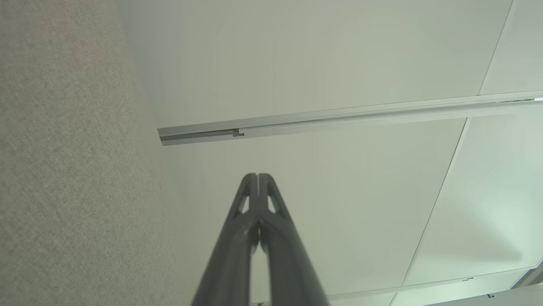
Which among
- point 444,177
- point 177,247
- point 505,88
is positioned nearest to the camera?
point 177,247

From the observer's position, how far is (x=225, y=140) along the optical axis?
765 millimetres

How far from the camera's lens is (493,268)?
4.083 ft

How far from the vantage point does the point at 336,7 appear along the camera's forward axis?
2.043ft

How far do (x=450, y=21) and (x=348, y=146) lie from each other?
1.443ft

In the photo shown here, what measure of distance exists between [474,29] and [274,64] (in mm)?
580

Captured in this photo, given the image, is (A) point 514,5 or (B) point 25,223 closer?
(B) point 25,223

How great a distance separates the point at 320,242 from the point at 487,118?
74.5cm

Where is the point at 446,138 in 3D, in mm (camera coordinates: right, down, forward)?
(601, -50, 841)

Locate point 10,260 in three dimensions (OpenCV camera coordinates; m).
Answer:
(-0.151, 0.062, 0.124)

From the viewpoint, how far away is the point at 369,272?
3.735 feet

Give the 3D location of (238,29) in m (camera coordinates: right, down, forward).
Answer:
(-0.083, -0.309, 0.616)

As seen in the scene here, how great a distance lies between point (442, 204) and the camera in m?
0.976

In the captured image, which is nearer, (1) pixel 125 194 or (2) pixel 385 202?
(1) pixel 125 194

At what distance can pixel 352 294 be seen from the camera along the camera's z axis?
1.214m

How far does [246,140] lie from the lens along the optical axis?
773 mm

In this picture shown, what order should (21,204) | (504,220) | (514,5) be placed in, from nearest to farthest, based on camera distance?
(21,204) < (514,5) < (504,220)

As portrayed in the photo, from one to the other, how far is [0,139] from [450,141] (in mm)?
1060

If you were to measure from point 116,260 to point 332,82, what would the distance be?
670 millimetres

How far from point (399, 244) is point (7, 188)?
4.085ft

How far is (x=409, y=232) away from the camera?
1034 mm

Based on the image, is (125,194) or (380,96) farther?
(380,96)

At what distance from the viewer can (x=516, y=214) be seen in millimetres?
1059
